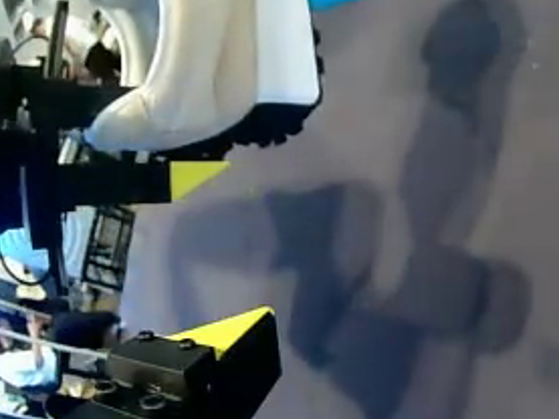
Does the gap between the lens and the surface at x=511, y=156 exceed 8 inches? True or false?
True
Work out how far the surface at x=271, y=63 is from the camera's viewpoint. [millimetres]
210 millimetres
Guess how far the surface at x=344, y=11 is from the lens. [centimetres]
53.4 centimetres
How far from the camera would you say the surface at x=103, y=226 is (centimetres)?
390.3 centimetres
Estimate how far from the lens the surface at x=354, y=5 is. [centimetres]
51.8 centimetres
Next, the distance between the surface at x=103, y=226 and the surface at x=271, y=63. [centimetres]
409.0 centimetres
